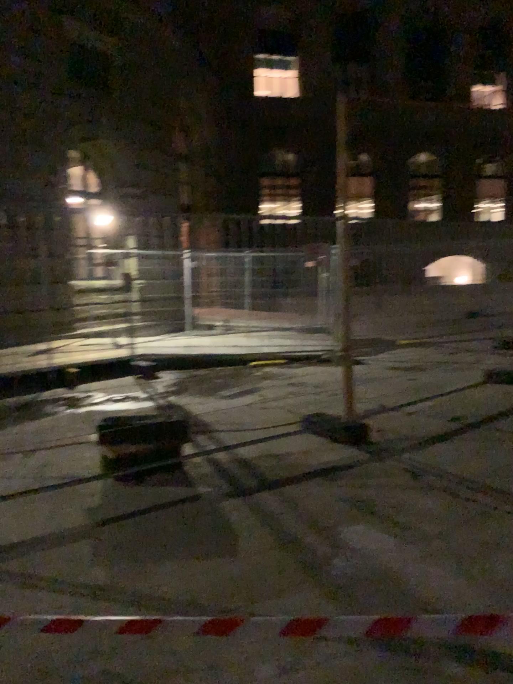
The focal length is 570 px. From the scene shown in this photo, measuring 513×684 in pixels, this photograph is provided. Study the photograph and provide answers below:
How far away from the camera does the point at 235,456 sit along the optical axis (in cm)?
468

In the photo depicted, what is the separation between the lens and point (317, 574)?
111 inches

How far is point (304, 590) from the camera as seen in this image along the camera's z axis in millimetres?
2662

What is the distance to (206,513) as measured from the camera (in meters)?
3.59

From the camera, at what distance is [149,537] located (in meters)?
3.27

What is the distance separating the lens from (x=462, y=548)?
118 inches

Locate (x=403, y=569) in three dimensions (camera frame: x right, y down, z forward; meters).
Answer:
(0.73, 1.16, 2.82)

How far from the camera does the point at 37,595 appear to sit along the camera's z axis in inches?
105

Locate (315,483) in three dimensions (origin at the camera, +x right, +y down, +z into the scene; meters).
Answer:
(0.43, 1.06, 4.04)

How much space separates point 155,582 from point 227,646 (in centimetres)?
70

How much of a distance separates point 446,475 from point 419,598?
5.39 ft

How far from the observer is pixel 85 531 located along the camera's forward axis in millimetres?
3373

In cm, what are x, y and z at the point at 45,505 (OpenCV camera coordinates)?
(-140, 113, 379)

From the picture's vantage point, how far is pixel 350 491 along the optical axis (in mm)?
3863

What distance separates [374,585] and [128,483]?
81.4 inches
